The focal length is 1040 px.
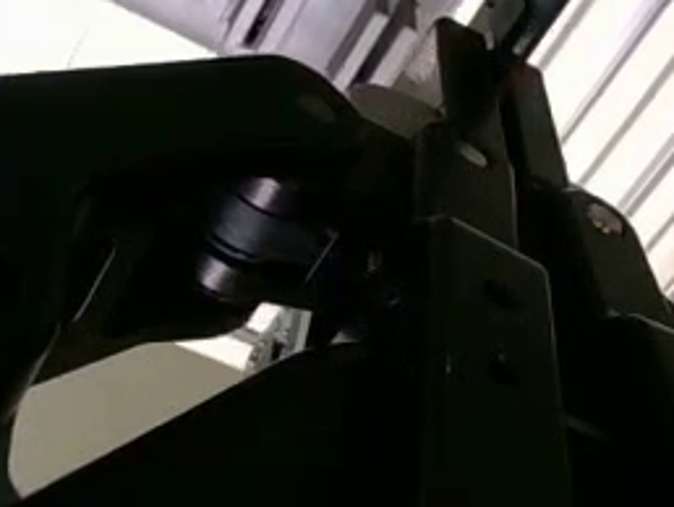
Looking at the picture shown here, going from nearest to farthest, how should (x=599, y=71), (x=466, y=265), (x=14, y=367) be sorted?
(x=14, y=367)
(x=466, y=265)
(x=599, y=71)

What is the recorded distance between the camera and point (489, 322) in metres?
0.088

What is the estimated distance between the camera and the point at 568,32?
336mm

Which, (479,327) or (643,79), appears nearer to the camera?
(479,327)

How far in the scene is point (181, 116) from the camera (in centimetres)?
9.8

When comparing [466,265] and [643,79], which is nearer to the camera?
[466,265]

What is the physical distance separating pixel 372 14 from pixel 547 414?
0.245 metres

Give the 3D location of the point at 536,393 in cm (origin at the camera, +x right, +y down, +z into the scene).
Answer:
(1.6, 1.1, 8.3)

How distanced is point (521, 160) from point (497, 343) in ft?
0.168

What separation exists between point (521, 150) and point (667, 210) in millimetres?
263

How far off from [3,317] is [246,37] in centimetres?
25.6

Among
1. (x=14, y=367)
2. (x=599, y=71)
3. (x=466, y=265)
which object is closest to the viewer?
(x=14, y=367)

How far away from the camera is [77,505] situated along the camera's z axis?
7.0 centimetres

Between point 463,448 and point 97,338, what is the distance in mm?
39

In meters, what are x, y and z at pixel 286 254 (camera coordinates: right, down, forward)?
(-0.005, 0.000, 0.109)

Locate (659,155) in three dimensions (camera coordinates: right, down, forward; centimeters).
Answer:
(11.6, -3.5, 36.3)

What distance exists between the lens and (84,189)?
0.086m

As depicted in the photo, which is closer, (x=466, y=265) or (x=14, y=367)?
(x=14, y=367)

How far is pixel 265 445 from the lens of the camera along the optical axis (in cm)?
7.9

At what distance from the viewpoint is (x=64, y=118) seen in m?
0.091

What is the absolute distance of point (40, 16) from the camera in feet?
1.123

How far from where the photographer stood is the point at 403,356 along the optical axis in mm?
87
